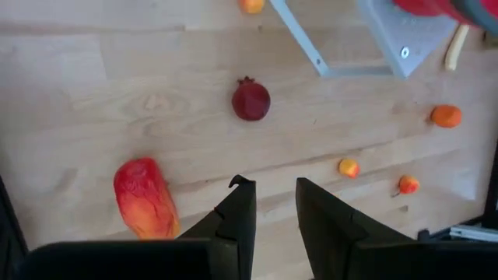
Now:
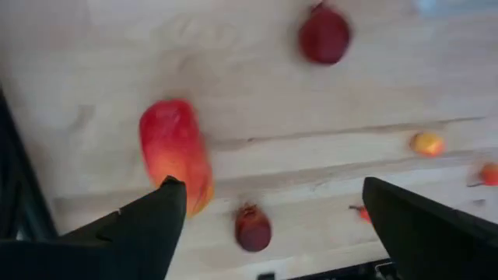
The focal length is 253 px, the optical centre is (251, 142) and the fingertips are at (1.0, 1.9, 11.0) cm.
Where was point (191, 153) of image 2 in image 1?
[157, 198]
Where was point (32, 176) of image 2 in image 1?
[20, 235]
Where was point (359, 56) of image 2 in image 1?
[282, 109]
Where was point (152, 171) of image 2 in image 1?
[127, 217]
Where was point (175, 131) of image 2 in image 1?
[143, 183]
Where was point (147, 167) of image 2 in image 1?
[122, 214]
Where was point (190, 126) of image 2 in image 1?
[155, 177]
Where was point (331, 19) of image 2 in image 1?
[253, 89]
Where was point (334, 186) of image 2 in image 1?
[280, 211]
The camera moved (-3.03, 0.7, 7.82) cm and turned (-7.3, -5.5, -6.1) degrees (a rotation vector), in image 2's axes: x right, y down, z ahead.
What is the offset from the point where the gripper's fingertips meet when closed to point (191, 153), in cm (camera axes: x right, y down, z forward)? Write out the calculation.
Match in image 1: (157, 198)
Lens distortion: small
With the camera's turn undone = (157, 198) rotated by (7.3, 5.5, 6.1) degrees = (182, 155)
Disparity in x = 182 − 191 = -9 px, too small to triangulate
Depth by eye ≈ 22.5 cm
Right of the camera = (x − centre x) × depth / focal length = (191 − 251) × 22.5 / 253 = -5.3 cm
Down from the camera = (y − centre y) × depth / focal length = (153 − 142) × 22.5 / 253 = 1.0 cm
From the fingertips = (right, down, depth) − fingertips = (-5.3, 1.0, 22.5) − (1.0, 1.9, 11.0) = (-6.3, -0.9, 11.5) cm
Between the fingers? no
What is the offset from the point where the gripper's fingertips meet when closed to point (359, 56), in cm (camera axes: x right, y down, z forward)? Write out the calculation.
Match in image 1: (282, 109)
Lens distortion: small
With the camera's turn undone = (282, 109) rotated by (7.3, 5.5, 6.1) degrees = (313, 80)
Disparity in x = 313 − 359 = -46 px
Pixels from centre = 313 − 251 = 62 px
Depth = (focal length × move right − pixels from centre × move ahead) / disparity = (253 × (-3.03) − 62 × 7.82) / (-46) = (-766.59 − 484.84) / (-46) = -1251.43 / (-46) = 27.2 cm
Right of the camera = (x − centre x) × depth / focal length = (359 − 251) × 27.2 / 253 = 11.6 cm
Down from the camera = (y − centre y) × depth / focal length = (56 − 142) × 27.2 / 253 = -9.2 cm
From the fingertips = (right, down, depth) − fingertips = (11.6, -9.2, 27.2) − (1.0, 1.9, 11.0) = (10.6, -11.1, 16.2) cm
Between the fingers? no
